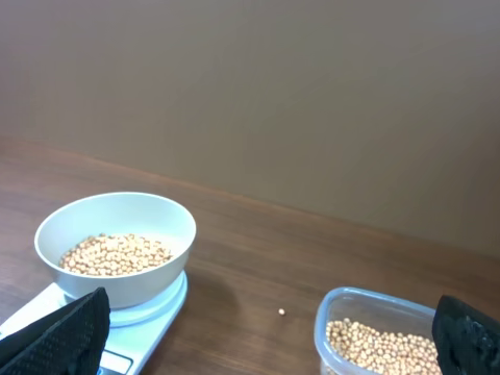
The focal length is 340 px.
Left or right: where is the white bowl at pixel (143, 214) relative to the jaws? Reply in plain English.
The white bowl? left.
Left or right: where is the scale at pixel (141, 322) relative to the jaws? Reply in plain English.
The scale? left.
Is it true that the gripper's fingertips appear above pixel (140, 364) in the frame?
Yes.
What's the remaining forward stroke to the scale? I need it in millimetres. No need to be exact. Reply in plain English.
I'd say 199 mm.
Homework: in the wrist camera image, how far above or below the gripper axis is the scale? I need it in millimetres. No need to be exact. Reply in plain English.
I'd say 215 mm down.
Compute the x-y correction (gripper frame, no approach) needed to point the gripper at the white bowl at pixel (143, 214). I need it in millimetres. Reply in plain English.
The gripper should go 179 mm left and 153 mm down.
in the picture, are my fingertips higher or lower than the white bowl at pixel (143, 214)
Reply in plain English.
The fingertips are lower in the picture.
